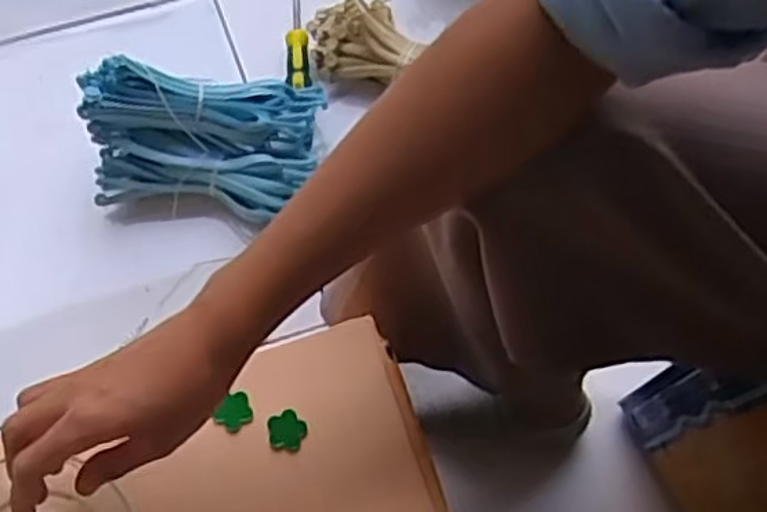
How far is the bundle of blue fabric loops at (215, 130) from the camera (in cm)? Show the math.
Endpoints: (76, 111), (317, 143)
Real span ≈ 22.4 cm
Apparent span = √((317 − 76)² + (143 − 111)²) = 243 px
Focal length ≈ 830 px
Distance from the camera = focal length × real span ÷ apparent span = 830 × 22.4 ÷ 243 = 76.5 cm
